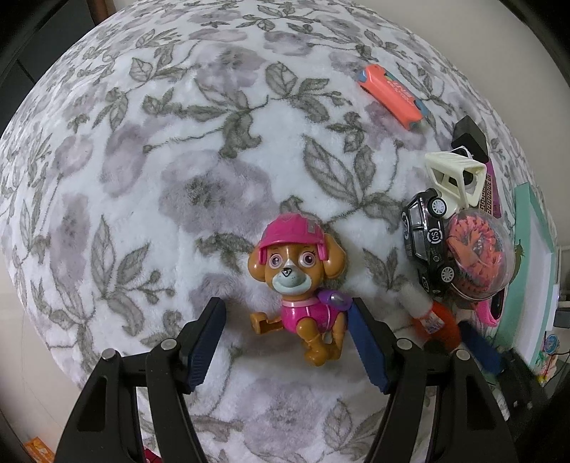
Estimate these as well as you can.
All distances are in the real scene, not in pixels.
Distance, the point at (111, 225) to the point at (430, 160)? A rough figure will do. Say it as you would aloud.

Twenty-four centimetres

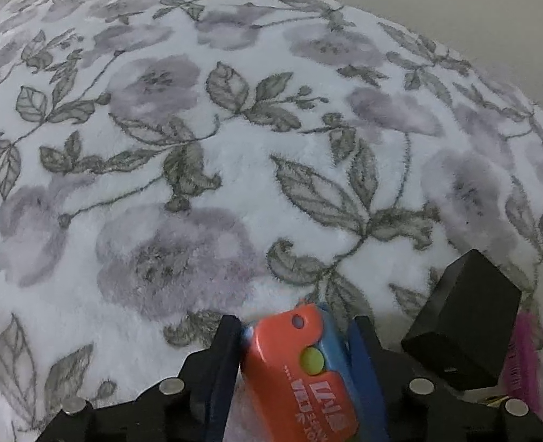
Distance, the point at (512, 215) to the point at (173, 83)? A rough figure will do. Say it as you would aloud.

Twenty-three centimetres

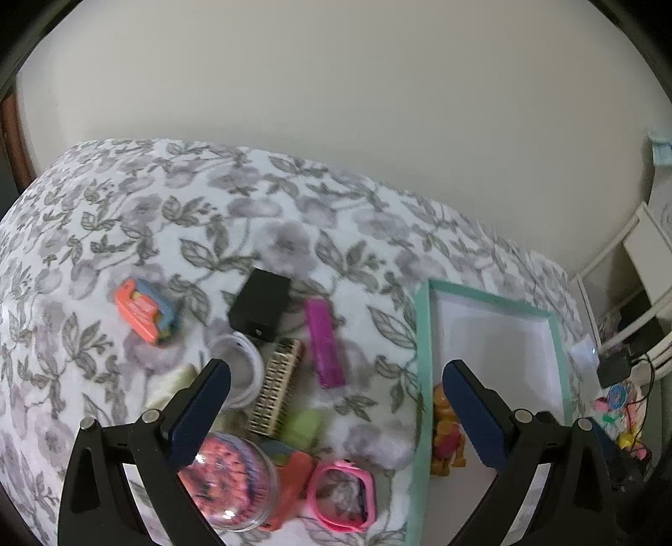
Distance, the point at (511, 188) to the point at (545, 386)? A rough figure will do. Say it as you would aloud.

Thirty-one centimetres

